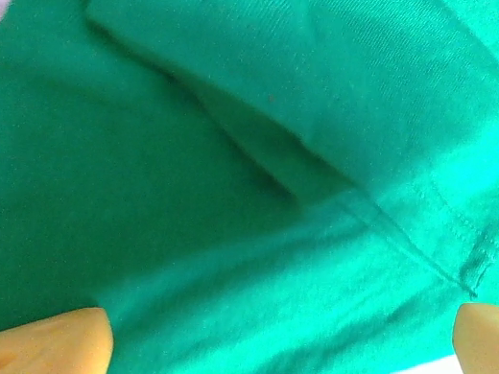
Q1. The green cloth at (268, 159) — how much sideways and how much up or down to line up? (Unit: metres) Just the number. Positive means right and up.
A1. [+0.00, +0.03]

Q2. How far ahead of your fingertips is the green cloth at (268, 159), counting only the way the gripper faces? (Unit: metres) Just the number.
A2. 0.03

